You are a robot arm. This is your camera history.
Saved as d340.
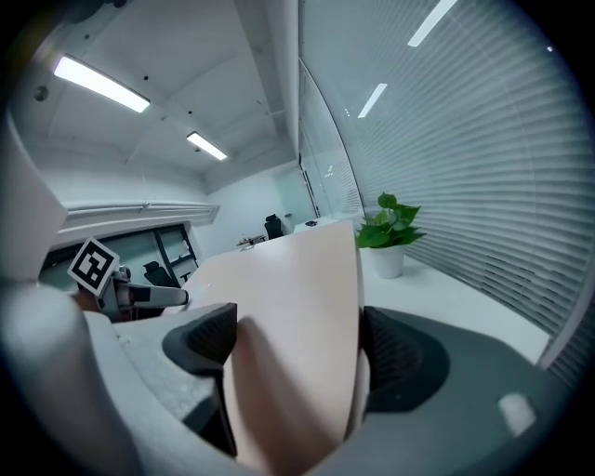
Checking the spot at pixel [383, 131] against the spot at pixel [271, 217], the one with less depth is the spot at pixel [383, 131].
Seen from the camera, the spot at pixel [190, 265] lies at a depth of 3.24 m.
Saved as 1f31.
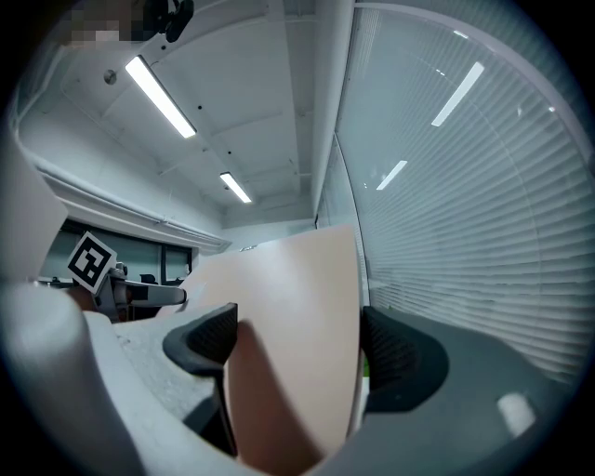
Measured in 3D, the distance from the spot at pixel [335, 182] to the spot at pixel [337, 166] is 0.20 m.
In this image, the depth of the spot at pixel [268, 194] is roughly 4.52 m.
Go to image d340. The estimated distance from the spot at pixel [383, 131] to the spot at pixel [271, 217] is 3.83 m.
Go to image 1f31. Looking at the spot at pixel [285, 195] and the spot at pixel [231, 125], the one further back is the spot at pixel [285, 195].
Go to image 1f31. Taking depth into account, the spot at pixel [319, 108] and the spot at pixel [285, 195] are 3.27 m apart.
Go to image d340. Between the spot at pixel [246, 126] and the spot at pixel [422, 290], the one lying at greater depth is the spot at pixel [246, 126].
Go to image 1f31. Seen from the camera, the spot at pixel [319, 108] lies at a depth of 1.50 m.
